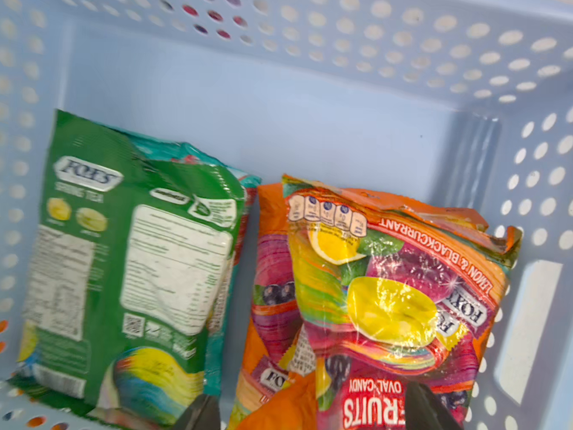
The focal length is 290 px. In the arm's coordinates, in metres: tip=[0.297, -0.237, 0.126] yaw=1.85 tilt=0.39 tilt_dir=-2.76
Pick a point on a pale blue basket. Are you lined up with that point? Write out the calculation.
Pale blue basket: at (315, 38)
Spot straight below the gripper: (297, 346)
Offset right in the image ≈ 0.010 m
Offset up in the image ≈ 0.148 m
Image right, in the arm's axes = (cos(yaw), sin(yaw)) = (cos(1.85), sin(1.85)) = (-0.276, 0.961)
Image up, in the arm's axes = (-sin(yaw), cos(yaw)) = (-0.961, -0.276)
Move = offset right × image right + offset up × image up = 0.010 × (-0.276, 0.961) + 0.148 × (-0.961, -0.276) = (-0.145, -0.031) m
Target = tip + move = (0.297, -0.237) + (-0.145, -0.031) = (0.152, -0.268) m
Length of the move = √((-0.145)² + (-0.031)²) = 0.148 m
Lined up (within 0.02 m)? 0.148 ≥ 0.02, so no
